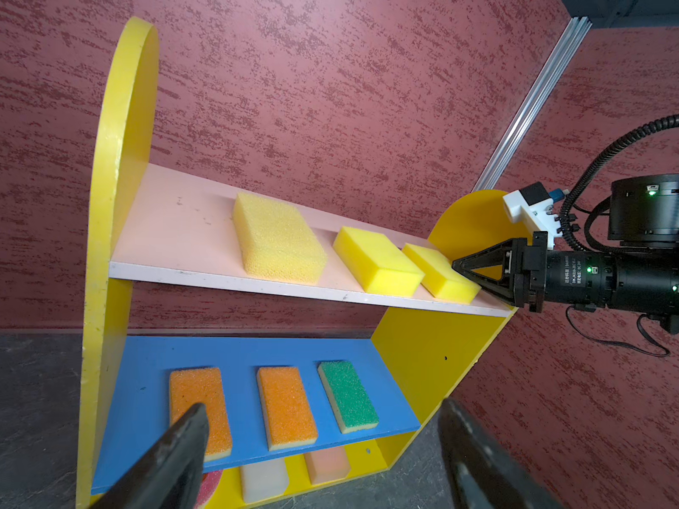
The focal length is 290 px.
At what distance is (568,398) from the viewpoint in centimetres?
68.0

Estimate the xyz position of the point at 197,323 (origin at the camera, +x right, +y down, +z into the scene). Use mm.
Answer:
(-357, 161, 696)

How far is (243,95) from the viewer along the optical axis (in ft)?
1.60

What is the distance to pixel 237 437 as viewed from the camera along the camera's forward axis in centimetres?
38.4

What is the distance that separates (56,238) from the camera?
0.47m

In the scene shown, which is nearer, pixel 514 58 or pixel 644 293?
pixel 644 293

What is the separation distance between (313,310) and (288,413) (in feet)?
1.42

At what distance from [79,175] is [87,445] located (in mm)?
397

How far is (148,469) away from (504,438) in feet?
3.08

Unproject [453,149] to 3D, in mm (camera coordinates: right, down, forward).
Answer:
(297, -257, 771)

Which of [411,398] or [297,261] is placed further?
[411,398]

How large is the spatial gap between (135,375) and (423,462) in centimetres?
61.1

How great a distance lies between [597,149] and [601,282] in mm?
553

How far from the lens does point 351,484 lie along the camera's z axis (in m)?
0.55

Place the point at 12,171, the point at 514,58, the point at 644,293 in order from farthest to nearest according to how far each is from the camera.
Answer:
the point at 514,58
the point at 12,171
the point at 644,293

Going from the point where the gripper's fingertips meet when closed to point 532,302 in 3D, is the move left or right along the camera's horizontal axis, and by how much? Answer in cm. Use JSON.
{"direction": "right", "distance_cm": 23.0}

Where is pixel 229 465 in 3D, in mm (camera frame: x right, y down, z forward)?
(-141, 250, 357)

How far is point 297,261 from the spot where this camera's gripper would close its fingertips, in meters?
0.16

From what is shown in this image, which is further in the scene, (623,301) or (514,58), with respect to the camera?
(514,58)

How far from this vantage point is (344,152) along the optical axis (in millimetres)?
625

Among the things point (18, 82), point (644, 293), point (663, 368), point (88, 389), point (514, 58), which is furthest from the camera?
point (514, 58)

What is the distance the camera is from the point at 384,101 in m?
0.61

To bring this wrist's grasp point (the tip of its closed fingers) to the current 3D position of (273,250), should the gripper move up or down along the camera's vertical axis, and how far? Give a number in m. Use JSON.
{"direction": "up", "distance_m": 0.054}

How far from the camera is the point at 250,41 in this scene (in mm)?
451

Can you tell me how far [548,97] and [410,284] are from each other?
78.3cm

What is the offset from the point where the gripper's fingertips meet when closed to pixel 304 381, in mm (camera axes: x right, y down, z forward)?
(-57, 161, 415)

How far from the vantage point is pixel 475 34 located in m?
0.62
